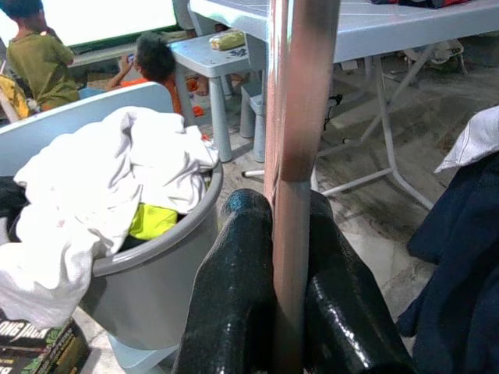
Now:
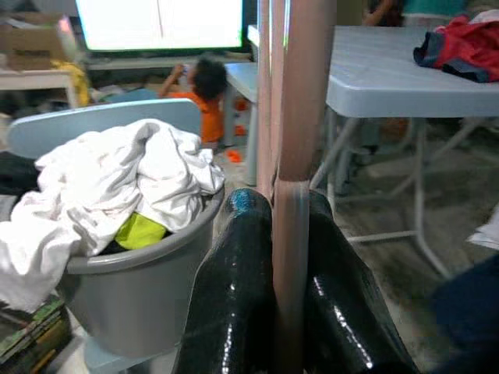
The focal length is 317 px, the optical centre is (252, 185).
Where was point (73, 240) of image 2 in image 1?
[94, 242]
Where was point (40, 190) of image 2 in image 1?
[32, 204]
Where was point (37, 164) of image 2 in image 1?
[16, 179]
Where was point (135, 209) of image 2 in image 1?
[140, 200]
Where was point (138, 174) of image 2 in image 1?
[132, 164]
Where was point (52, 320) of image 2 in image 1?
[66, 339]
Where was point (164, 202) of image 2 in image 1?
[167, 187]
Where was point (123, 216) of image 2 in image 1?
[131, 209]
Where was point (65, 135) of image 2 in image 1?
[33, 144]
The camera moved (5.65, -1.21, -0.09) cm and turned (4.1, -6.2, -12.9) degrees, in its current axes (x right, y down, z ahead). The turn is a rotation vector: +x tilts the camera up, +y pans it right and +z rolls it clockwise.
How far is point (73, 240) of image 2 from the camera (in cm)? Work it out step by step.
Match in image 1: (94, 242)
Lens distortion: small
Corrected for the turn = (94, 242) rotated by (-4.1, 6.2, 12.9) degrees = (122, 230)
Disparity in x = 122 - 73 = 49 px
Pixels from centre = 122 - 252 = -130 px
Depth = (focal length * move right - pixels from centre * move ahead) / disparity = (317 * 5.65 - (-130) * (-0.09)) / 49 = (1791.05 - 11.7) / 49 = 1779.35 / 49 = 36.3 cm
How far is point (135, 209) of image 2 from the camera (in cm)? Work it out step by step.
Match in image 1: (140, 200)
Lens distortion: small
Corrected for the turn = (140, 200) rotated by (-4.1, 6.2, 12.9) degrees = (174, 201)
Disparity in x = 174 - 135 = 39 px
Pixels from centre = 174 - 252 = -78 px
Depth = (focal length * move right - pixels from centre * move ahead) / disparity = (317 * 5.65 - (-78) * (-0.09)) / 39 = (1791.05 - 7.02) / 39 = 1784.03 / 39 = 45.7 cm
